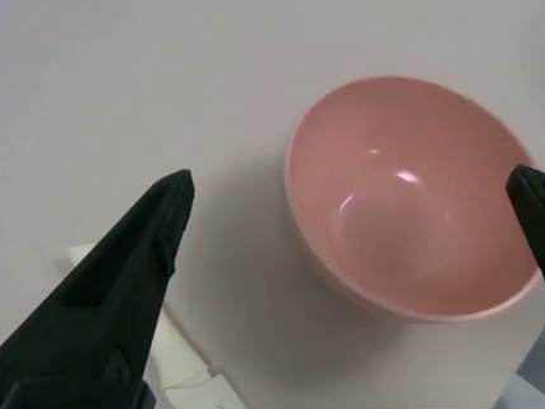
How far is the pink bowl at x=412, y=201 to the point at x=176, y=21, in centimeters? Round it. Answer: 26
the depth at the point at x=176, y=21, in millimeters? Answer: 380
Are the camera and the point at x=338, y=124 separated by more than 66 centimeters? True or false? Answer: False.
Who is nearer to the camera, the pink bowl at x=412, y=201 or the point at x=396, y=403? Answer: point at x=396, y=403
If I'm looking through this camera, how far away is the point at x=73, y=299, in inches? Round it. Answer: 3
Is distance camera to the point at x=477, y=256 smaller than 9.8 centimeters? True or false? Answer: False.
